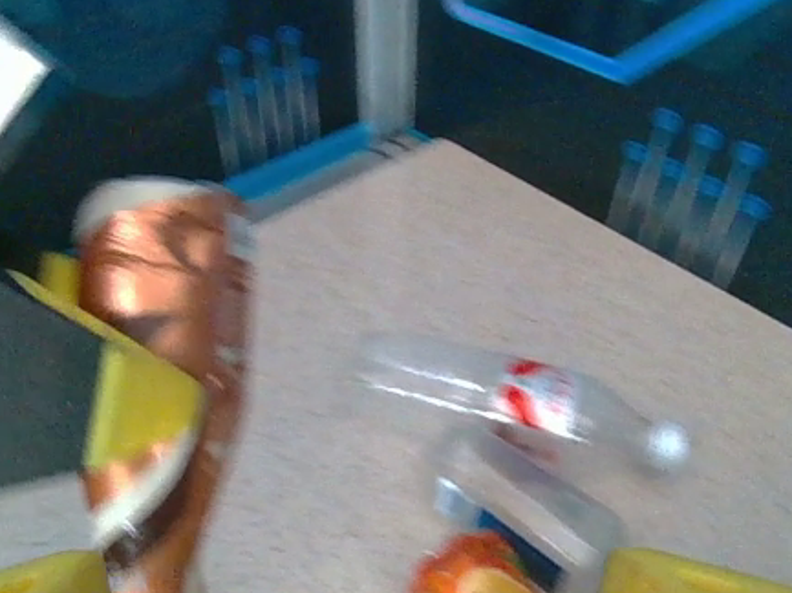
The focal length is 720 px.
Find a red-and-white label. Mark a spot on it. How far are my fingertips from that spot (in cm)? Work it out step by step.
Where the fingertips would meet: at (353, 586), depth ≈ 9.3 cm
Red-and-white label: at (536, 394), depth ≈ 46.9 cm
Forward = object depth - fingertip depth = 46.9 - 9.3 = 37.6 cm
Right of the fingertips ≈ 12.6 cm
Down from the fingertips ≈ 1.4 cm
Distance = sqrt(forward^2 + right^2 + down^2) = sqrt(37.6^2 + 12.6^2 + 1.4^2) = 39.7 cm
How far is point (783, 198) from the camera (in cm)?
55.0
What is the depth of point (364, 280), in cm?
65.4
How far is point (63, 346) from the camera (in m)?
0.183
